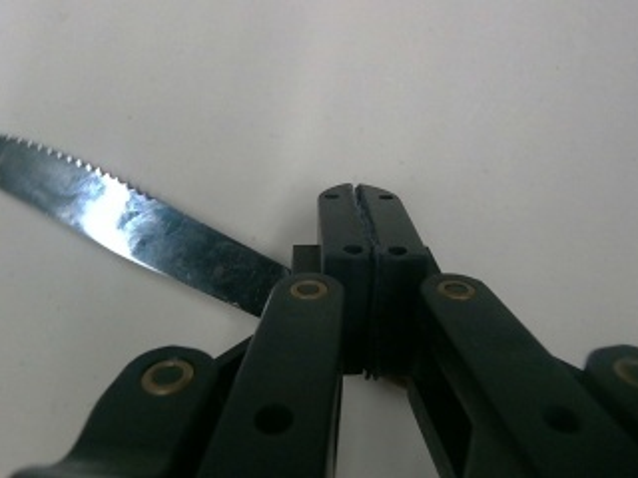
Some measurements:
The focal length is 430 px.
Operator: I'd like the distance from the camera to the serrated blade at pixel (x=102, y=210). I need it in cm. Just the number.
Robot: 10.6
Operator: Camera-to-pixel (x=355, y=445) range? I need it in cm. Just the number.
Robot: 10.8
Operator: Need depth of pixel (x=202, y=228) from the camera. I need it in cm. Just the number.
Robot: 10.8
